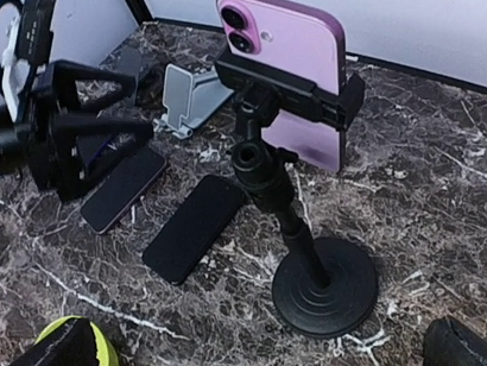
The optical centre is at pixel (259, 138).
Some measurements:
Query: I'm trying to figure out where the phone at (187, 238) is compared to the tips of the gripper fingers. Can you give me x, y, z in centimeters? The axes follow the camera: x forward, y left, z up.
Result: (39.3, 8.8, -7.0)
